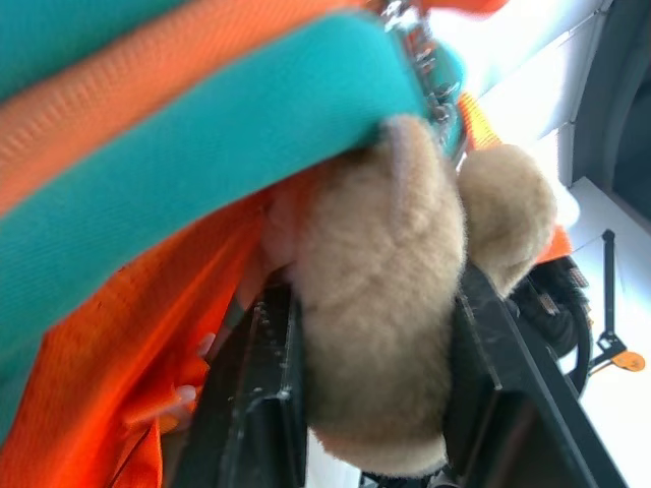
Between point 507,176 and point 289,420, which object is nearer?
point 289,420

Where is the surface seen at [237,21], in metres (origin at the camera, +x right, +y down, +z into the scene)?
(-0.015, -0.039, 0.069)

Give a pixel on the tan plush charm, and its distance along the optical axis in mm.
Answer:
[392, 334], 67 mm

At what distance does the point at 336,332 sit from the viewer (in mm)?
68

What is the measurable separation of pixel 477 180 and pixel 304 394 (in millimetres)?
55

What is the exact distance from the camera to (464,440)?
6.3 cm

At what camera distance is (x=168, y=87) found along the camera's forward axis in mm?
64

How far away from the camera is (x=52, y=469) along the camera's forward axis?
0.298 feet

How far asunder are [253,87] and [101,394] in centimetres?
7.8

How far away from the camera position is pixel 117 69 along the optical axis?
0.064 m

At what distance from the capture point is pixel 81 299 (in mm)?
72

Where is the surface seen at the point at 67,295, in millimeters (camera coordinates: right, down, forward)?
(-44, 9, 68)

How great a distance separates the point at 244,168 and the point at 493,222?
0.168ft

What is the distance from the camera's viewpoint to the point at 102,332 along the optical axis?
0.092 metres

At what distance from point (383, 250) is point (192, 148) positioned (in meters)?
0.035

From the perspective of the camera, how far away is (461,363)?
0.065 metres
